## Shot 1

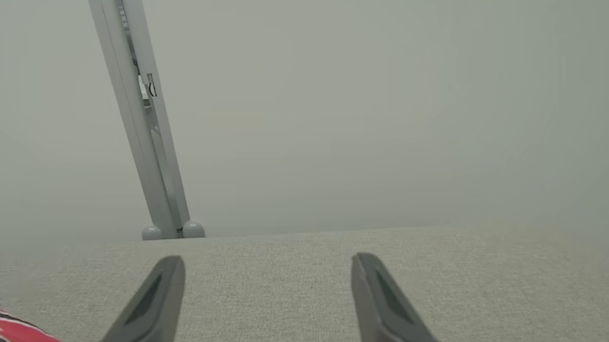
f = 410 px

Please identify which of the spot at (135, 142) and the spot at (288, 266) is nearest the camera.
The spot at (288, 266)
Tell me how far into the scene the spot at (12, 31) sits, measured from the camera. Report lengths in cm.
Approx. 60cm
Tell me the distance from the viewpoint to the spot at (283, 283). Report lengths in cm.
Approx. 34cm
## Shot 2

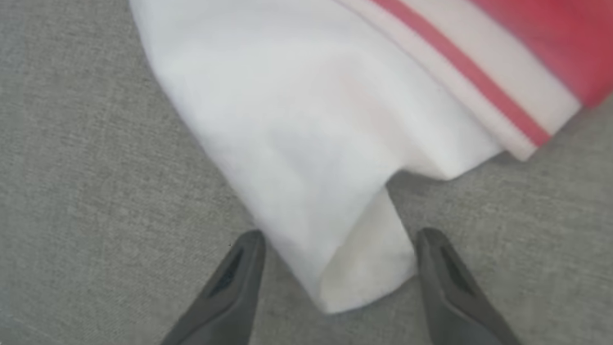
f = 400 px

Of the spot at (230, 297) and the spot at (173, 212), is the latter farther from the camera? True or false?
True
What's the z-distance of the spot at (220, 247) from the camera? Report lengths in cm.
Approx. 12cm
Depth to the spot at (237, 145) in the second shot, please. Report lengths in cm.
Approx. 11cm
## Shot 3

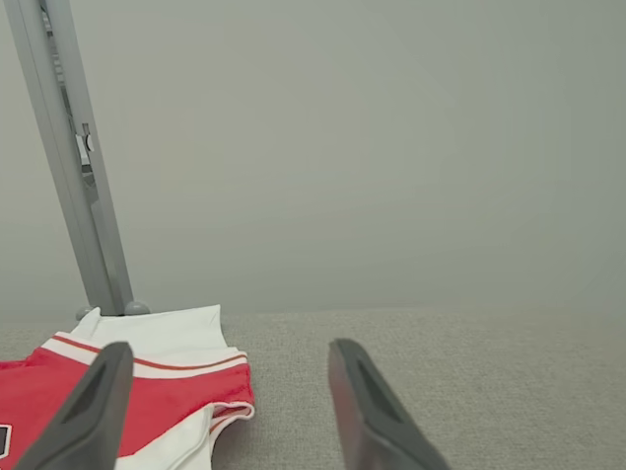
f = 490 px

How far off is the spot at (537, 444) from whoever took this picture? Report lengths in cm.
Approx. 26cm
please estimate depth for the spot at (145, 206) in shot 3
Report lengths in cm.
Approx. 65cm
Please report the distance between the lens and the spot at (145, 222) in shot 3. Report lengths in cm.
Approx. 66cm
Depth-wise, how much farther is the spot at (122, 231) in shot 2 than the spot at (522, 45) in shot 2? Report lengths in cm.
Approx. 3cm
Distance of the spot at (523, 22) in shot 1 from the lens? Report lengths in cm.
Approx. 61cm
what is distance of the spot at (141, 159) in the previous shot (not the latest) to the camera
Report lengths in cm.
Approx. 13cm
